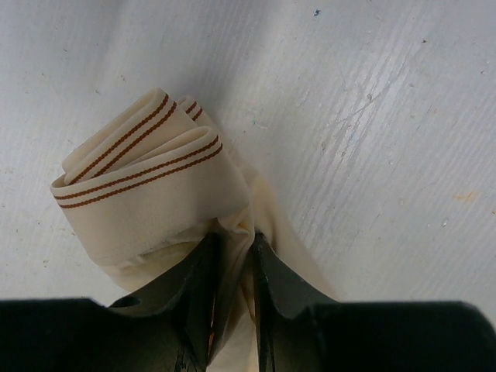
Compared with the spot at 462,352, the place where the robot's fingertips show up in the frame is higher.
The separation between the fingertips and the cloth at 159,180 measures 0.05 m.
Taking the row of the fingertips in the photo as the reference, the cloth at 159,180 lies above it.
